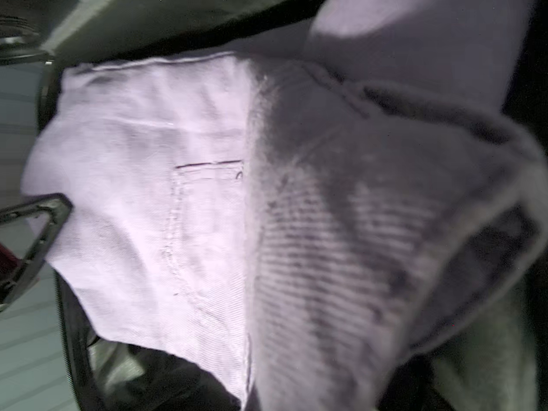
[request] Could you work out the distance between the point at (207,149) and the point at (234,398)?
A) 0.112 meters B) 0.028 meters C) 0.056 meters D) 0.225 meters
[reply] D
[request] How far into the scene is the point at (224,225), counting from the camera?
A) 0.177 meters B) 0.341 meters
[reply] A
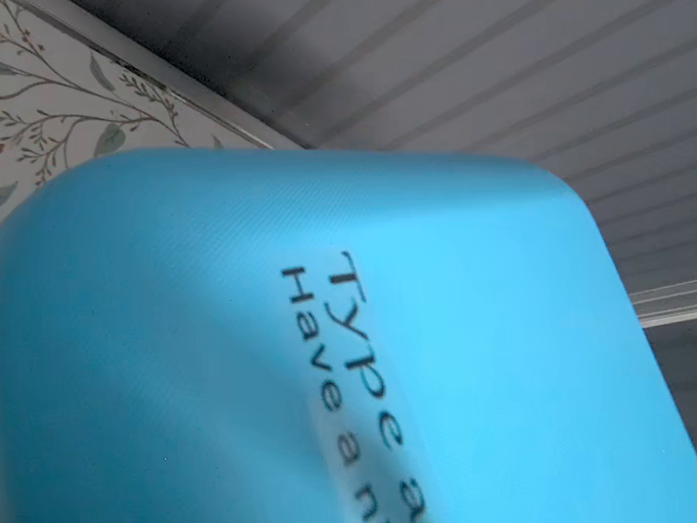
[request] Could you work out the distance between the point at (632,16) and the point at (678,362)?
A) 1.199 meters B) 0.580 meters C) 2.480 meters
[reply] B
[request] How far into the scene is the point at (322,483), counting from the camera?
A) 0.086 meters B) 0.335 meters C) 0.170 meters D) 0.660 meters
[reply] A
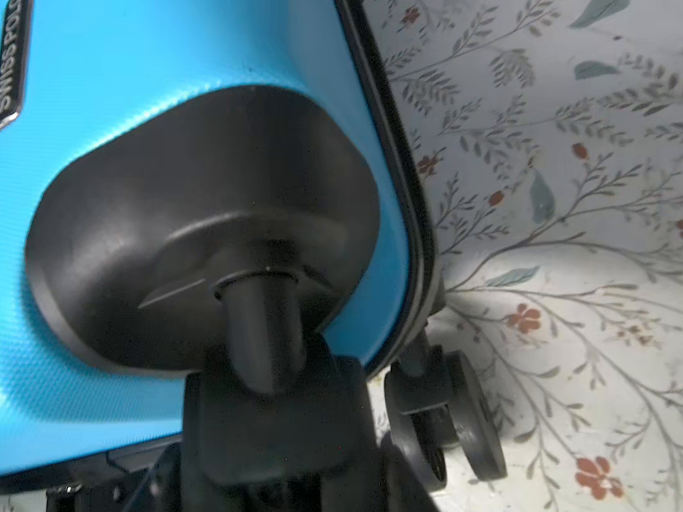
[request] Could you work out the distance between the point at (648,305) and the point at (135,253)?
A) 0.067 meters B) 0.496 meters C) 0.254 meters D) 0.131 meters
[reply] C
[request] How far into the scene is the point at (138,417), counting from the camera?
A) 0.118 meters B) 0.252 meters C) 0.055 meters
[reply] A
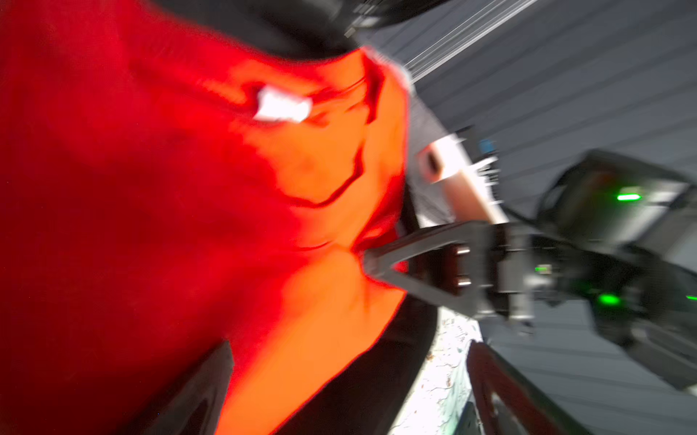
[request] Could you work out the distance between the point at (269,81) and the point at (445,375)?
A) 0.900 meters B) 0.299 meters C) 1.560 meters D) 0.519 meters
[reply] D
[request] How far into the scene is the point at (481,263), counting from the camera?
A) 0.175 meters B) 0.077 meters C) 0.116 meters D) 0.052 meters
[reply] A
